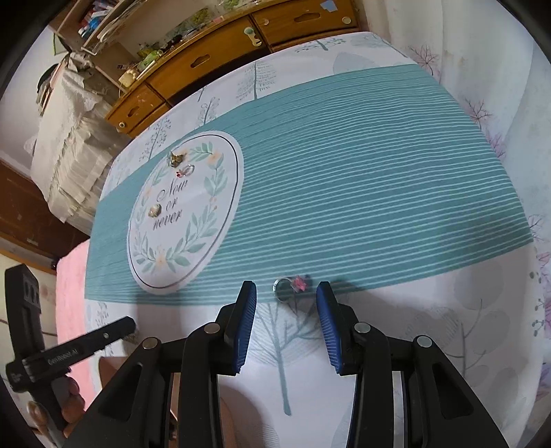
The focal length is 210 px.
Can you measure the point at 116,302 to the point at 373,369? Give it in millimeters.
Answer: They're about 318 millimeters apart.
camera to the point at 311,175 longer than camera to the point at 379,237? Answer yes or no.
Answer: Yes.
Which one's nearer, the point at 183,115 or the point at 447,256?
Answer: the point at 447,256
